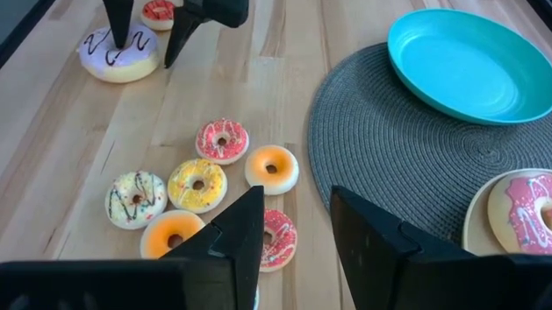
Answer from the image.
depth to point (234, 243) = 65 millimetres
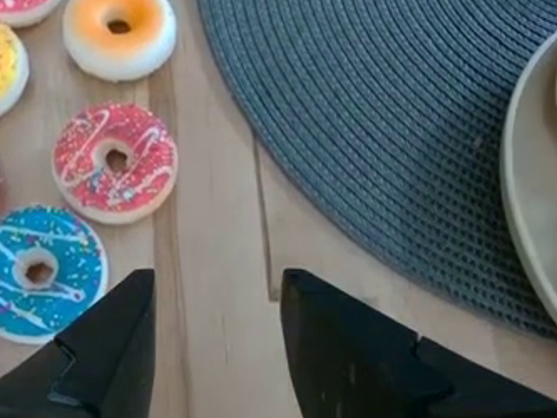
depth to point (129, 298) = 89 millimetres
